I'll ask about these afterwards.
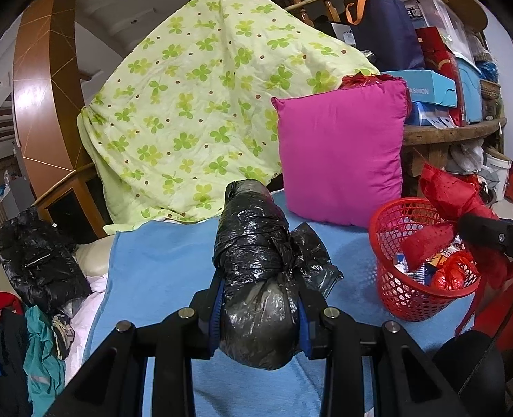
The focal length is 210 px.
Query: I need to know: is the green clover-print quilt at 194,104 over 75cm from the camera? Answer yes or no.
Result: yes
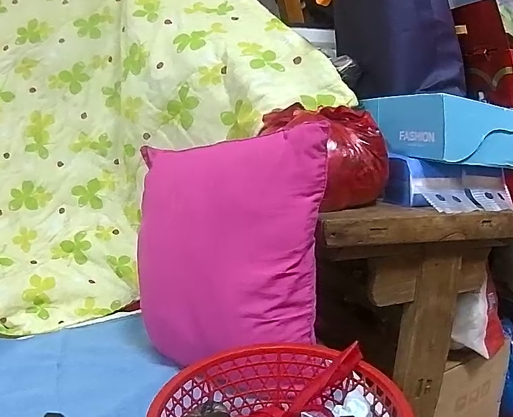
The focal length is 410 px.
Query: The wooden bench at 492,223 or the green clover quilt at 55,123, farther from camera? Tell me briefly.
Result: The green clover quilt is the more distant one.
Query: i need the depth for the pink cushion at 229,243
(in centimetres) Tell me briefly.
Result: Roughly 53.6cm.
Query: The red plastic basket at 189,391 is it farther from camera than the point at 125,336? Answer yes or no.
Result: no
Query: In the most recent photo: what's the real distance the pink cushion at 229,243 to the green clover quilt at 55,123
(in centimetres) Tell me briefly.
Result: It's about 89.5cm.
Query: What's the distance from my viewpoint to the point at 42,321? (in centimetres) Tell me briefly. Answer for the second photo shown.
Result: It's about 94.9cm away.
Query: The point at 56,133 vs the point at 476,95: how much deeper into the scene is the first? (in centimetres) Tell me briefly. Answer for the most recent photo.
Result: I'd say 38.9cm.
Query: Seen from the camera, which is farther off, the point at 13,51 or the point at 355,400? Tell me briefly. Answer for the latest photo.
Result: The point at 13,51 is more distant.
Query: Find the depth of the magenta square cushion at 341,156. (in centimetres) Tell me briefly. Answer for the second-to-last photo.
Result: That's 45.1cm.
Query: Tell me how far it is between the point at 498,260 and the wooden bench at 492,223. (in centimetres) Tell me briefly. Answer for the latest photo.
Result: Looks like 59.4cm.
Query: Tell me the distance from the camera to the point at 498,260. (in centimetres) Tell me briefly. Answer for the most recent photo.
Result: Its depth is about 111.5cm.
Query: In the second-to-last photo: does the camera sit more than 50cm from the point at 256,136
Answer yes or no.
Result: yes
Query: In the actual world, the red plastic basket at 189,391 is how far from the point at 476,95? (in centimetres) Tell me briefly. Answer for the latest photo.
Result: Approximately 78.1cm.
